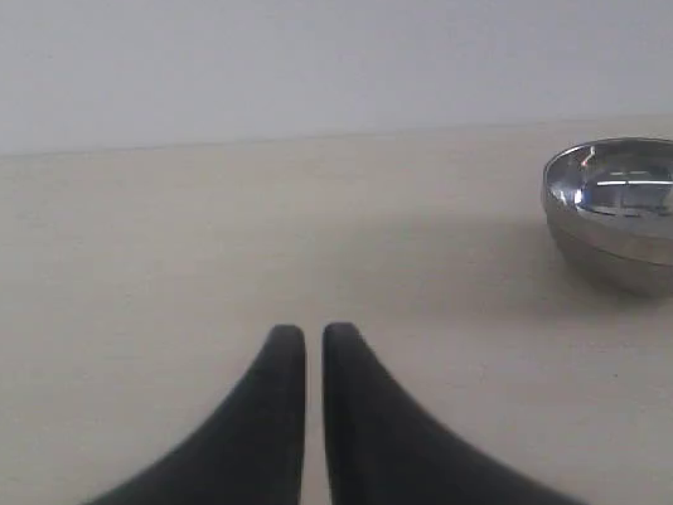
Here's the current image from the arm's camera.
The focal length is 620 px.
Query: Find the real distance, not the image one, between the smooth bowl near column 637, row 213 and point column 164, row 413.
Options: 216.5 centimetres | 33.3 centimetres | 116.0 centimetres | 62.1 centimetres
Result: 33.3 centimetres
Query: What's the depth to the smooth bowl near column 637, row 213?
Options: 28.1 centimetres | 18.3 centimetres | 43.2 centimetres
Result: 43.2 centimetres
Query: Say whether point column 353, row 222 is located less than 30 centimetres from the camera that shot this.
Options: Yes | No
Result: No
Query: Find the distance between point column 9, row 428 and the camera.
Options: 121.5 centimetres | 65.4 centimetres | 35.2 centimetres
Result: 35.2 centimetres
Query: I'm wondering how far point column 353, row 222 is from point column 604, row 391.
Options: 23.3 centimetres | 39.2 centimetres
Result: 23.3 centimetres
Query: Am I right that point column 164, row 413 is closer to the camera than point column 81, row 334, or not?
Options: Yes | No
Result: Yes
